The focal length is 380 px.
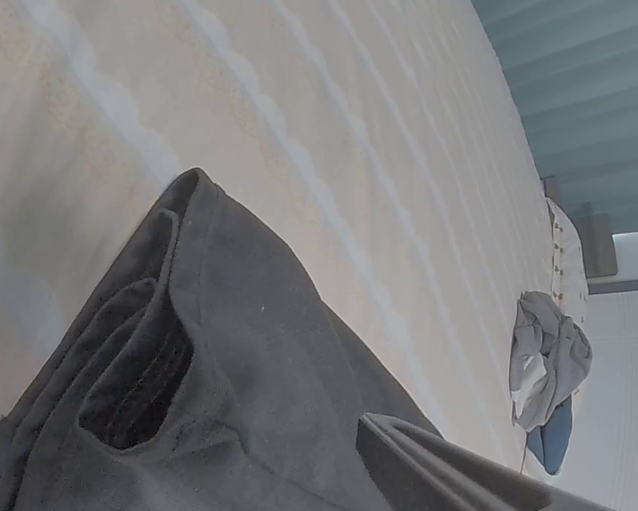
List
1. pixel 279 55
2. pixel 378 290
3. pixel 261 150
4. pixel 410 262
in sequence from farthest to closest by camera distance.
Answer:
pixel 410 262 > pixel 378 290 > pixel 279 55 > pixel 261 150

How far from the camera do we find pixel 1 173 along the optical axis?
9.2 centimetres

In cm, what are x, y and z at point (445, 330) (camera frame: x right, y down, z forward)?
(12.5, 7.1, 38.1)

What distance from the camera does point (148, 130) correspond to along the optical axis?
14.0 cm

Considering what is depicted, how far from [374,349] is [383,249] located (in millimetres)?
70

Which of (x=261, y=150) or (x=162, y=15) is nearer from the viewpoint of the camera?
(x=162, y=15)

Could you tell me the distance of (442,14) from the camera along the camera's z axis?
0.611 metres

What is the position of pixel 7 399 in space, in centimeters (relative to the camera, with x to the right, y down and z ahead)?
(-9.4, 4.8, 8.9)

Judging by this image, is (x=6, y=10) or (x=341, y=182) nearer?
(x=6, y=10)

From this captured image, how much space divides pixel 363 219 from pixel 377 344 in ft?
0.279

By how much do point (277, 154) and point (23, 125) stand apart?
13.0cm

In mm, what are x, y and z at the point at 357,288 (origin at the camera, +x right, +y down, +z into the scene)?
(25, 21, 253)

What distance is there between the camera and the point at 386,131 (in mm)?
316

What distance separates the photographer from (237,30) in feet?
0.623

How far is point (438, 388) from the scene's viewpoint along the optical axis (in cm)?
36.1

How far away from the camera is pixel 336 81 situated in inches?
10.40

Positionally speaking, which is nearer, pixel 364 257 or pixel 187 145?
pixel 187 145

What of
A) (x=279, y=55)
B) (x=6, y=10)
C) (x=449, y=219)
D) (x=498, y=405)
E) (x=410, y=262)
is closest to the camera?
(x=6, y=10)

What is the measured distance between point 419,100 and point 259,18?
23.8 cm

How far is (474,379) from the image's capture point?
46.1 centimetres

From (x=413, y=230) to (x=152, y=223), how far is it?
0.243 metres

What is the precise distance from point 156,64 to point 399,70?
11.20 inches

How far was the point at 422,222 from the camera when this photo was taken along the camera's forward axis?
1.160ft
